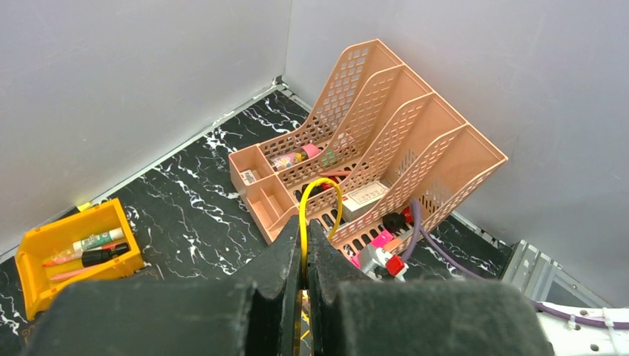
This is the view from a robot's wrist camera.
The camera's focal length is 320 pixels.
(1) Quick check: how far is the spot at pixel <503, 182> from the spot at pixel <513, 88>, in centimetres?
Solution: 21 centimetres
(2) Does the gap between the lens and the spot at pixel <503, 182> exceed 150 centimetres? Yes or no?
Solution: no
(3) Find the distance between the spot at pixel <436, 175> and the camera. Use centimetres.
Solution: 62 centimetres
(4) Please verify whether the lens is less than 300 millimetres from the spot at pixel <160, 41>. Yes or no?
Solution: no
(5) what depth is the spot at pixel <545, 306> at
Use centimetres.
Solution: 38 centimetres
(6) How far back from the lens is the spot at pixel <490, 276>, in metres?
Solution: 0.67 metres
